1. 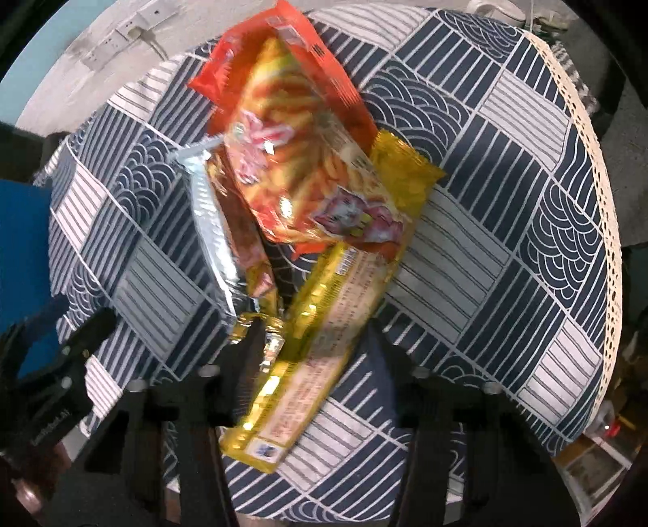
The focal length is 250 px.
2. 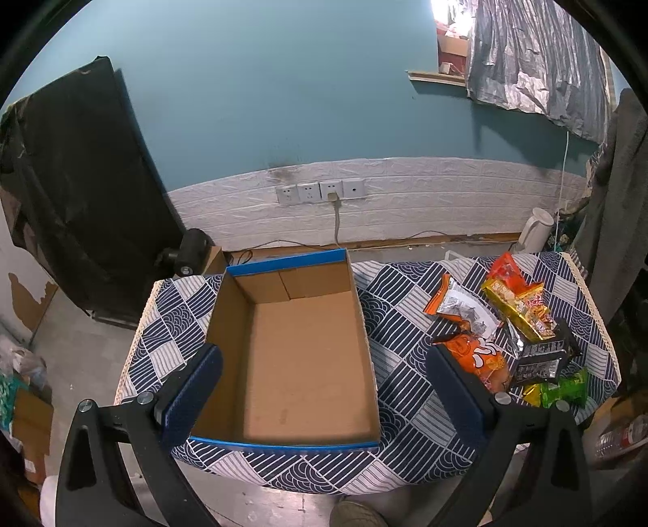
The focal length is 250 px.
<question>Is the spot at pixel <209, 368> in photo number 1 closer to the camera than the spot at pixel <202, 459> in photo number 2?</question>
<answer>yes</answer>
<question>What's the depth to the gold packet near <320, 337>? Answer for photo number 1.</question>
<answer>0.112 m</answer>
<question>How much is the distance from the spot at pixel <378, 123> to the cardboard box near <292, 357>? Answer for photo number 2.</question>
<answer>0.756 m</answer>
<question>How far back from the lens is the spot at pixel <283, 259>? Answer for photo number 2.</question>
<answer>0.430 m</answer>
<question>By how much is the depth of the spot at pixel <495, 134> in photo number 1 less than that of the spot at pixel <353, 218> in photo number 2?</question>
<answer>0.891 m</answer>
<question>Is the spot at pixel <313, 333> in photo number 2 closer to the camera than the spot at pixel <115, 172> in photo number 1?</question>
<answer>no</answer>
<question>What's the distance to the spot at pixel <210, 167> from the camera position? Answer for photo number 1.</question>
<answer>0.128 m</answer>
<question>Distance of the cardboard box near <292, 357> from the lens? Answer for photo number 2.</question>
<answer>0.417 m</answer>
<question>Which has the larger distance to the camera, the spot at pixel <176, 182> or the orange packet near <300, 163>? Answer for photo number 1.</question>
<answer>the spot at pixel <176, 182></answer>
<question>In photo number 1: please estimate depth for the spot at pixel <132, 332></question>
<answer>0.168 m</answer>
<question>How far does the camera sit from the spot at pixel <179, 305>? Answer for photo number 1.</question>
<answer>0.163 m</answer>
